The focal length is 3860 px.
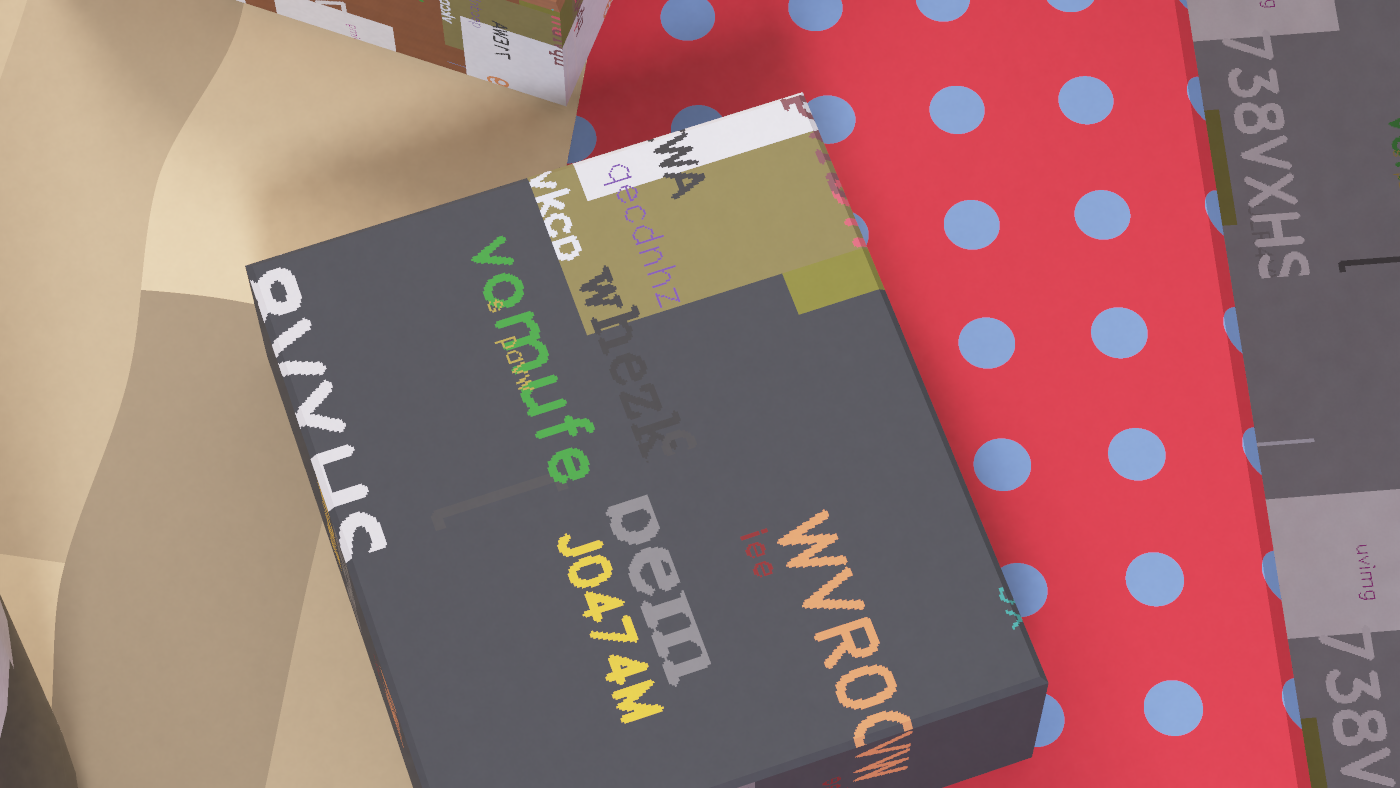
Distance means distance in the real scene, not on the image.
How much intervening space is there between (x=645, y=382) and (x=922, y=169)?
0.062m

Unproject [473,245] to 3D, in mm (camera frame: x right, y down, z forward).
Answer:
(-27, -18, 465)

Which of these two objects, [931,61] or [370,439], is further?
[931,61]

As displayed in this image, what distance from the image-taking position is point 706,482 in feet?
1.482

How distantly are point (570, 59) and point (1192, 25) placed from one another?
98.0 centimetres

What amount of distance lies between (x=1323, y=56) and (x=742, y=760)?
3.432 ft

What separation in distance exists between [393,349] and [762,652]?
5.8cm

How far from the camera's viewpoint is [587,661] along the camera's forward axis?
442 millimetres

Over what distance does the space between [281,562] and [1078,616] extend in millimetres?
98

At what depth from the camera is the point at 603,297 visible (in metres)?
0.462

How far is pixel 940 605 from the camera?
0.445 m

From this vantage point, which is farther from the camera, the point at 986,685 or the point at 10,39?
the point at 10,39

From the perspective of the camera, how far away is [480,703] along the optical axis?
17.33 inches

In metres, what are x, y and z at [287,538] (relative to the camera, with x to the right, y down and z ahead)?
(-0.051, 0.018, 0.478)

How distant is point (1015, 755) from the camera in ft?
1.516

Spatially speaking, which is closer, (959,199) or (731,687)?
(731,687)

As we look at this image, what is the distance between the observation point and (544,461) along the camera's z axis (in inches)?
17.83

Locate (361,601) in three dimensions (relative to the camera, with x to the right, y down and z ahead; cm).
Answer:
(-3.9, 2.4, 44.6)

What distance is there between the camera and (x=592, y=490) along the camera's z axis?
451mm

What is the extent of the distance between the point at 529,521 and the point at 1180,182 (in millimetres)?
105

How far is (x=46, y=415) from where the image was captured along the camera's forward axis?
485mm
